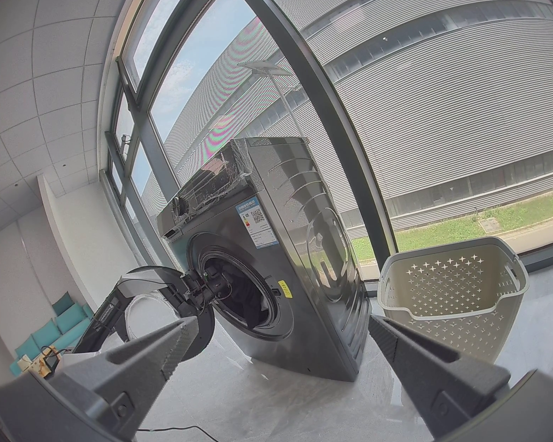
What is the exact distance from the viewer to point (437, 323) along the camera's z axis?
0.30 metres

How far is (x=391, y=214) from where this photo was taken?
708 millimetres

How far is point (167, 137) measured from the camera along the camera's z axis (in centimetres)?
145.9

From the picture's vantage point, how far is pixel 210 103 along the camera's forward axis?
103.8 centimetres

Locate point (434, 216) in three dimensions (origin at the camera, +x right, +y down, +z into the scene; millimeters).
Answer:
(647, -21, 611)

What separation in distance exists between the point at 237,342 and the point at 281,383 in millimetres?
295

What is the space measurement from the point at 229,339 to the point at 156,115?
202.6 cm

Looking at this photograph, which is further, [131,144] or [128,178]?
[128,178]

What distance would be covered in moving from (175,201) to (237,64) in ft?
2.82

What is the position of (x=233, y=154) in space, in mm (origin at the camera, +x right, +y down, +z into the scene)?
(-87, -133, 355)

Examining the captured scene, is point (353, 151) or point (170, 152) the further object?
point (170, 152)

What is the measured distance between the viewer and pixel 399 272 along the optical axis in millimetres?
542

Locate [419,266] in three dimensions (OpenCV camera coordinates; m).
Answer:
(0.474, 0.150, 0.502)

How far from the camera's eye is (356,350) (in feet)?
1.74

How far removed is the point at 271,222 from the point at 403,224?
642 millimetres

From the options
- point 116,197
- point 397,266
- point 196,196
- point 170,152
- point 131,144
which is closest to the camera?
point 196,196

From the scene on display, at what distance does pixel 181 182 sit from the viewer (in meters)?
1.58

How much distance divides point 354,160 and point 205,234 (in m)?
0.55

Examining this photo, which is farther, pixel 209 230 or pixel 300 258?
pixel 209 230

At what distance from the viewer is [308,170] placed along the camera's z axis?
56.0 centimetres

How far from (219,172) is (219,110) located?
88.8 cm

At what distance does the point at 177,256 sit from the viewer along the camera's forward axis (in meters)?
0.72

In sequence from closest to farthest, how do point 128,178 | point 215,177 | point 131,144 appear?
point 215,177 → point 131,144 → point 128,178
